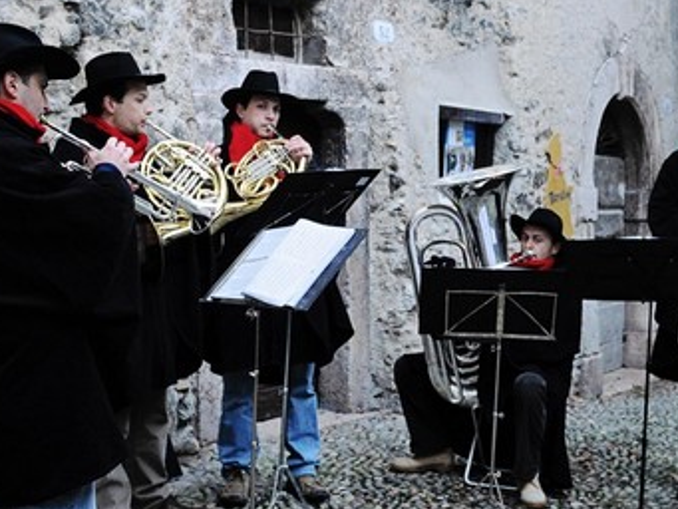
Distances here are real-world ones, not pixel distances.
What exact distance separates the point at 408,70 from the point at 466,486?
3682 millimetres

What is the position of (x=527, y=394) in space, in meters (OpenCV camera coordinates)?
(0.89, 0.66, 5.43)

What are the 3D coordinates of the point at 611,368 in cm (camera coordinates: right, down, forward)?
(285, 120, 1196)

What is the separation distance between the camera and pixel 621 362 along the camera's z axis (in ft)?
40.5

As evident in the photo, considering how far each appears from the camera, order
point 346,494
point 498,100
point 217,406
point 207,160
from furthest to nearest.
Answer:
point 498,100, point 217,406, point 346,494, point 207,160

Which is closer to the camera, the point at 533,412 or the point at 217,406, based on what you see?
the point at 533,412

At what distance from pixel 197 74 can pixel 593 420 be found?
3669 millimetres

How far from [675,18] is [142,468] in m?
9.55

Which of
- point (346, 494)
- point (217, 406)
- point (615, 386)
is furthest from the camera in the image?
point (615, 386)

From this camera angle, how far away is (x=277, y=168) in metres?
5.05

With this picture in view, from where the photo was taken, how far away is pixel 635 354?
486 inches

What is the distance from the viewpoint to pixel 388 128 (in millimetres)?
8274

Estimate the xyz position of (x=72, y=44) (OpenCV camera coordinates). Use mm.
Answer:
(-1464, -1156, 6410)

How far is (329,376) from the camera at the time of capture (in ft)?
27.0

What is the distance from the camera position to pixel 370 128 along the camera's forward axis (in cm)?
816

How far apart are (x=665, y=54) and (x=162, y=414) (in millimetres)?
9061

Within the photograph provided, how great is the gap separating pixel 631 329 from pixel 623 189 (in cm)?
153

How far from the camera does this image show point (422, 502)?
5.48 metres

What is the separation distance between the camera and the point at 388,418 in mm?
7954

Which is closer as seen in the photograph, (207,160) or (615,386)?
(207,160)

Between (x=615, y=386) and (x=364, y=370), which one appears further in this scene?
(x=615, y=386)

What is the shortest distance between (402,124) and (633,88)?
4.14 m

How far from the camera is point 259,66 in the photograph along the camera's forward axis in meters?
7.38
